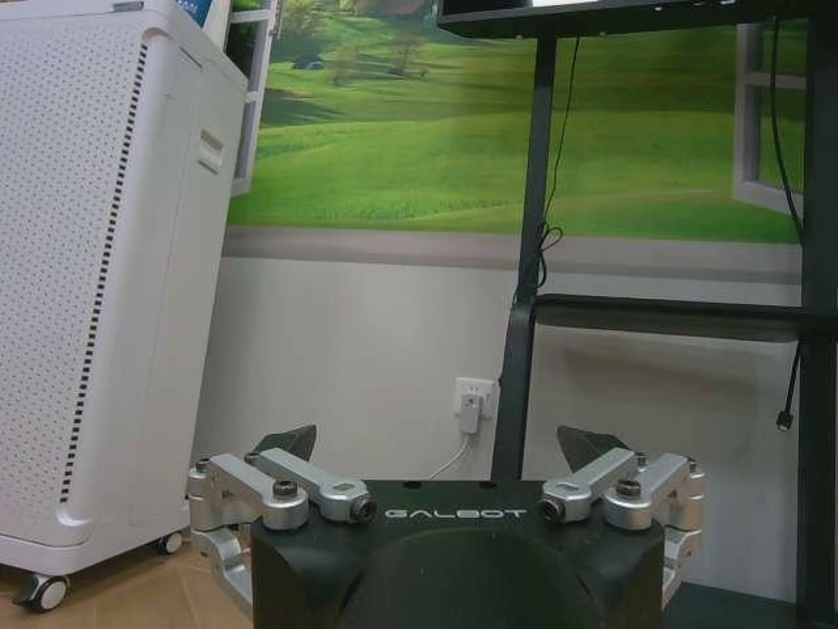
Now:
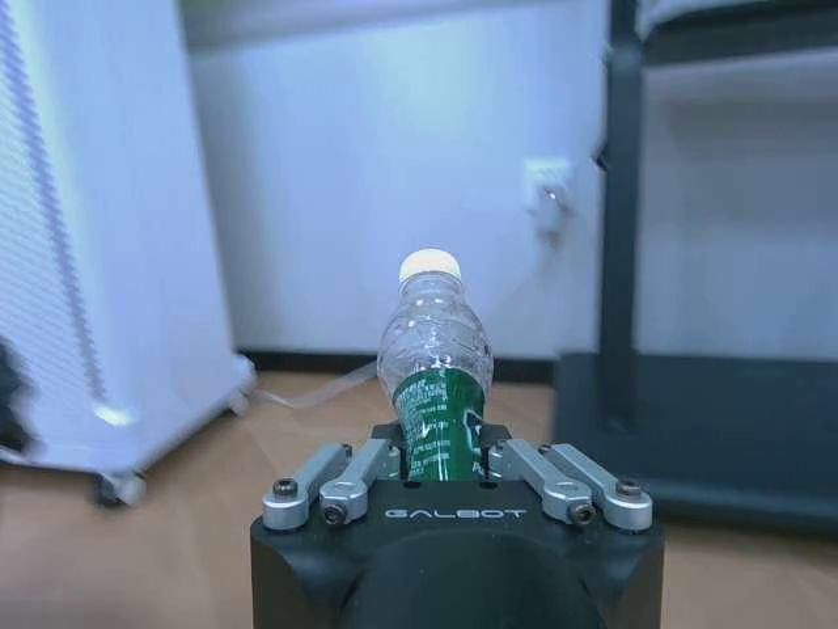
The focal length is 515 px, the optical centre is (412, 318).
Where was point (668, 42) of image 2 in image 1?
[547, 311]
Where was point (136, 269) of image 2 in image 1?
[133, 399]
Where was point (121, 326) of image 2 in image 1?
[104, 441]
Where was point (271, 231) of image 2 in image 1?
[247, 395]
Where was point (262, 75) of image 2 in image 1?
[273, 278]
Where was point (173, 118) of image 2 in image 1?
[198, 297]
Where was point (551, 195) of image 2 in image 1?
[473, 405]
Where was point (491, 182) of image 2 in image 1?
[430, 387]
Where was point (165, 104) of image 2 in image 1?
[196, 287]
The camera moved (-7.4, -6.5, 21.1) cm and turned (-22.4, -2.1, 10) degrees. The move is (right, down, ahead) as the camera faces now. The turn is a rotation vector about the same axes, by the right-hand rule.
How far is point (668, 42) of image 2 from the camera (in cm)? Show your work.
Match in image 1: (547, 311)
Lens distortion: small
Corrected for the turn = (547, 311) rotated by (22.4, 2.1, -10) degrees = (559, 68)
Disparity in x = 559 - 668 = -109 px
Pixels from centre = 559 - 412 = 147 px
Depth = (focal length * move right - pixels from centre * move ahead) / disparity = (515 * (-7.4) - 147 * 21.1) / (-109) = (-3811 - 3101.7) / (-109) = -6912.7 / (-109) = 63.4 cm
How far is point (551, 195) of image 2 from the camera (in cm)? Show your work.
Match in image 1: (473, 405)
Lens distortion: small
Corrected for the turn = (473, 405) rotated by (22.4, 2.1, -10) degrees = (490, 188)
Disparity in x = 490 - 551 = -61 px
Pixels from centre = 490 - 412 = 78 px
Depth = (focal length * move right - pixels from centre * move ahead) / disparity = (515 * (-7.4) - 78 * 21.1) / (-61) = (-3811 - 1645.8) / (-61) = -5456.8 / (-61) = 89.5 cm
